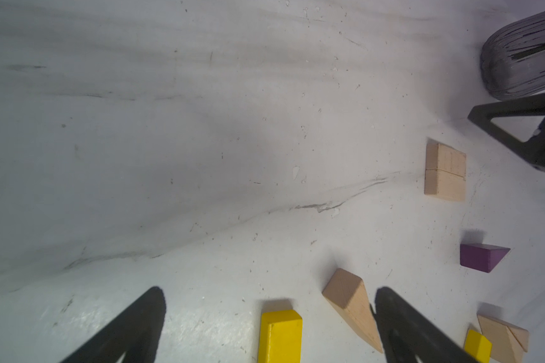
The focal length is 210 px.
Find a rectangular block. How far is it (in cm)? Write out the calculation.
Position in the image: (280, 341)
Edges: (259, 339), (301, 342)
Size in the image = sqrt((301 - 259)^2 + (342 - 339)^2) = 42 px
Actual size ≈ 3.2 cm
Depth = focal length * actual size / size in the image = 210 * 3.2 / 42 = 16.0 cm
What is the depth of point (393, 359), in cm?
8.3
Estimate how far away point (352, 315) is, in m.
0.167
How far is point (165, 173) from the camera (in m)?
0.143
